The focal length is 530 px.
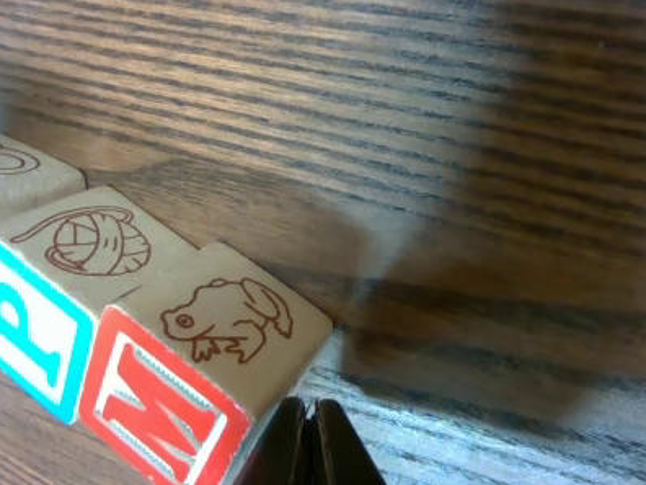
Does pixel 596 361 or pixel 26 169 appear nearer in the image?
pixel 596 361

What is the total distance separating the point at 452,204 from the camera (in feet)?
0.278

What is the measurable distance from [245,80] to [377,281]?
0.042m

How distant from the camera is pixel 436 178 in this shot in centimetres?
8.4

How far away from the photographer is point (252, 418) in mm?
77

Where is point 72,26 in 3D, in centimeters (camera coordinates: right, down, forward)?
(-5.1, -4.4, 10.4)

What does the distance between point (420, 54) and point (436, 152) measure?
1.5 cm

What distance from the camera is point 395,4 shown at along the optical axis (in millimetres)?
78

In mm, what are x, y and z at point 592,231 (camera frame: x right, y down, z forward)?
(39, -2, 77)

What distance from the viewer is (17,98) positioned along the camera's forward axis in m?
0.118

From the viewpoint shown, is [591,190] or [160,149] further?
[160,149]

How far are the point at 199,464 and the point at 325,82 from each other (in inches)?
2.55

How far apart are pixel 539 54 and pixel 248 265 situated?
0.062m

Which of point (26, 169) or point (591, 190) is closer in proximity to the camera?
point (591, 190)

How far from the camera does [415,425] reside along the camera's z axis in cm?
10.2

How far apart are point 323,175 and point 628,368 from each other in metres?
0.057

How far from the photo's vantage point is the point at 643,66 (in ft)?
0.224

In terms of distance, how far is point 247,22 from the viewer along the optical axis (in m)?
0.089

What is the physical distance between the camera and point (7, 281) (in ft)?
0.297

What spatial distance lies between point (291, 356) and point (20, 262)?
48 millimetres

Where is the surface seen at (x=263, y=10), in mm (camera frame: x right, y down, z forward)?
(-10, -38, 87)
